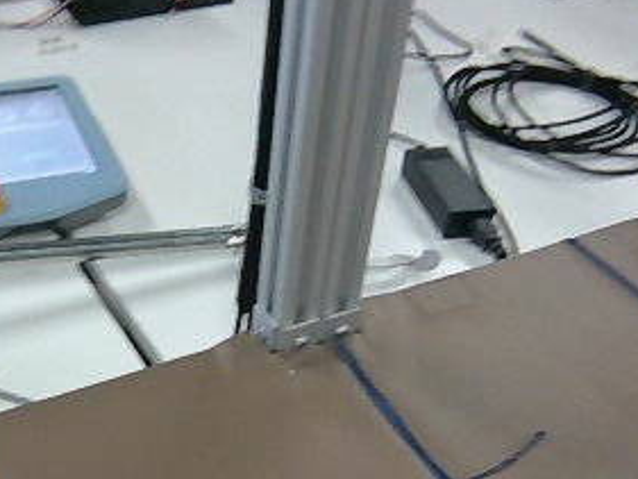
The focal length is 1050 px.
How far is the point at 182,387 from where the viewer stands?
2.165ft

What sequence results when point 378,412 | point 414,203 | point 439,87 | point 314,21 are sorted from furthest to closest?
point 439,87
point 414,203
point 378,412
point 314,21

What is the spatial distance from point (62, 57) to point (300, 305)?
2.108 feet

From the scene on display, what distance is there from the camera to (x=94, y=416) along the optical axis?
62.7 cm

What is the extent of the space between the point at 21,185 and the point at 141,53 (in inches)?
14.19

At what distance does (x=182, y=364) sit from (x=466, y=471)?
0.629 feet

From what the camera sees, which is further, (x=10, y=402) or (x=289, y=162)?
(x=10, y=402)

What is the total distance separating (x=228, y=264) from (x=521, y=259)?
243 mm

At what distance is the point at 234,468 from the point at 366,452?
8.3 centimetres

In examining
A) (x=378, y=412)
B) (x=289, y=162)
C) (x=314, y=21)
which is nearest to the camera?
(x=314, y=21)

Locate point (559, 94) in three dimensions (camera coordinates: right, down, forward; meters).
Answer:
(0.268, -0.160, 1.232)

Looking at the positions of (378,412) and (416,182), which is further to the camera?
(416,182)

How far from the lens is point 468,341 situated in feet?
2.423

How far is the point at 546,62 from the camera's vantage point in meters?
1.300

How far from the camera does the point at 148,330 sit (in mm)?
811

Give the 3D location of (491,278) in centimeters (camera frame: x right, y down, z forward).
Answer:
(12.9, 3.0, 80.6)

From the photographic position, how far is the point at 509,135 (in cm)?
112.9

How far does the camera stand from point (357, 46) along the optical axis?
0.575m

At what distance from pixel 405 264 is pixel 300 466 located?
0.325 metres

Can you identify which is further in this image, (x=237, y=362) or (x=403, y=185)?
(x=403, y=185)

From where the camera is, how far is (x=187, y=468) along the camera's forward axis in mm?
604

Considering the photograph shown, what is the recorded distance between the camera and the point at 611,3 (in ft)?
4.781

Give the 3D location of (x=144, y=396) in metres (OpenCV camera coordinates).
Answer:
(-0.109, 0.098, 0.647)
